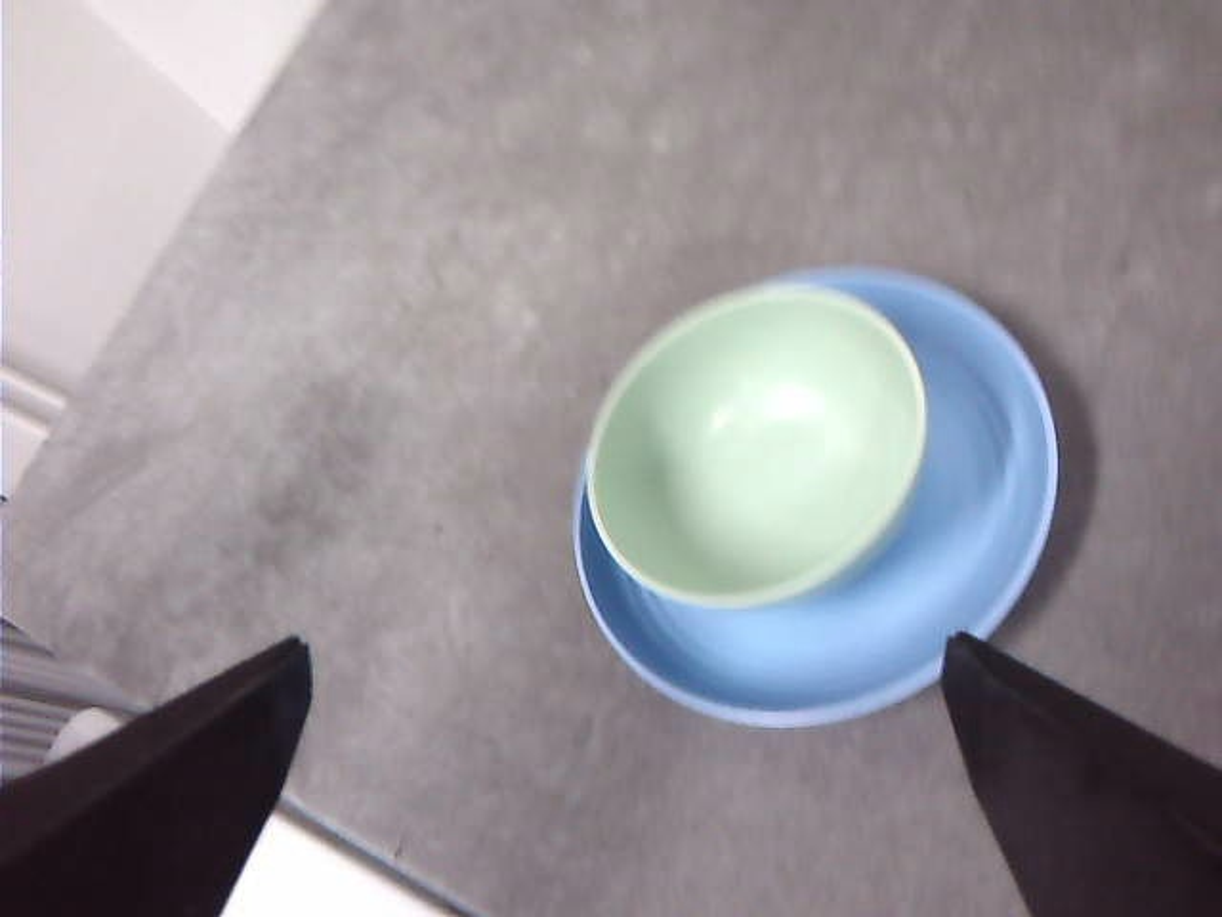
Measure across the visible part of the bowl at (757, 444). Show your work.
Actual size ≈ 13.3 cm
Edges: (596, 528), (917, 367)
Size in the image = √((917 - 596)² + (528 - 367)²) = 359 px
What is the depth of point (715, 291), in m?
0.447
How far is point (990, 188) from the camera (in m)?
0.394
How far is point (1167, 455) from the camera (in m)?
0.310
